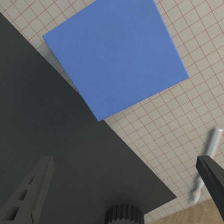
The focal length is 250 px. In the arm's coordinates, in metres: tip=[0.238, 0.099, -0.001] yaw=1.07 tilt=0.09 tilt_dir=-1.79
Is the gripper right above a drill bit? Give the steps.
Drill bit: at (212, 153)
Spot straight below the gripper: (126, 101)
Gap right in the picture ≈ 0.073 m
Gap up in the picture ≈ -0.042 m
Picture right, in the arm's axes = (cos(yaw), sin(yaw)) = (cos(1.07), sin(1.07)) = (0.480, 0.877)
Picture up, in the arm's axes = (-sin(yaw), cos(yaw)) = (-0.877, 0.480)
Move = gap right × picture right + gap up × picture up = 0.073 × (0.480, 0.877) + (-0.042) × (-0.877, 0.480) = (0.072, 0.044) m
New position = tip + move = (0.238, 0.099) + (0.072, 0.044) = (0.310, 0.143) m
Distance to move = √(0.072² + 0.044²) = 0.084 m
Lined up (within 0.02 m)? 0.084 ≥ 0.02, so no
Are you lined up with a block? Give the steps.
Block: at (117, 54)
Spot straight below the gripper: (126, 101)
Gap right in the picture ≈ -0.006 m
Gap up in the picture ≈ 0.051 m
Picture right, in the arm's axes = (cos(yaw), sin(yaw)) = (cos(1.07), sin(1.07)) = (0.480, 0.877)
Picture up, in the arm's axes = (-sin(yaw), cos(yaw)) = (-0.877, 0.480)
Move = gap right × picture right + gap up × picture up = -0.006 × (0.480, 0.877) + 0.051 × (-0.877, 0.480) = (-0.048, 0.019) m
New position = tip + move = (0.238, 0.099) + (-0.048, 0.019) = (0.190, 0.118) m
Distance to move = √((-0.048)² + 0.019²) = 0.052 m
Lined up (within 0.02 m)? 0.052 ≥ 0.02, so no
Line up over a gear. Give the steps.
Gear: at (124, 220)
Spot straight below the gripper: (126, 101)
Gap right in the picture ≈ 0.002 m
Gap up in the picture ≈ -0.114 m
Picture right, in the arm's axes = (cos(yaw), sin(yaw)) = (cos(1.07), sin(1.07)) = (0.480, 0.877)
Picture up, in the arm's axes = (-sin(yaw), cos(yaw)) = (-0.877, 0.480)
Move = gap right × picture right + gap up × picture up = 0.002 × (0.480, 0.877) + (-0.114) × (-0.877, 0.480) = (0.101, -0.053) m
New position = tip + move = (0.238, 0.099) + (0.101, -0.053) = (0.339, 0.046) m
Distance to move = √(0.101² + (-0.053)²) = 0.114 m
Lined up before the move (within 0.02 m)? 0.114 ≥ 0.02, so no
